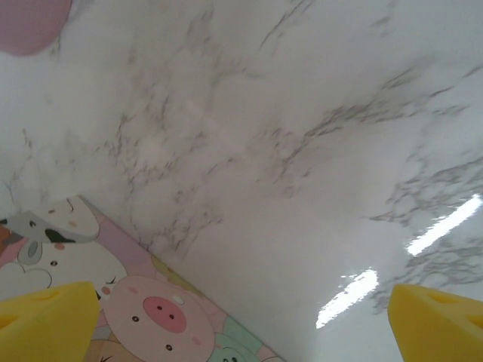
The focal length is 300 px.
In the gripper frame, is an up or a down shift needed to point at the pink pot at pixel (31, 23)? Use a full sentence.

For pointing at the pink pot at pixel (31, 23), the required vertical shift in the gripper's own frame is up.

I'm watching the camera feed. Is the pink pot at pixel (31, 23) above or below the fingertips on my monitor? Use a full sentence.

In the image, the pink pot at pixel (31, 23) is above the fingertips.

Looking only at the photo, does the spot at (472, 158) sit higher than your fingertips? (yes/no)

Yes.

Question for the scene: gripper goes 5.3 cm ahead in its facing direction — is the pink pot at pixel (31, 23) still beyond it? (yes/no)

yes

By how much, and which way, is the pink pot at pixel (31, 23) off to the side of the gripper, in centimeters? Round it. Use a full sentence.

The off-center distance of the pink pot at pixel (31, 23) from the gripper centerline is 13 cm to the left.

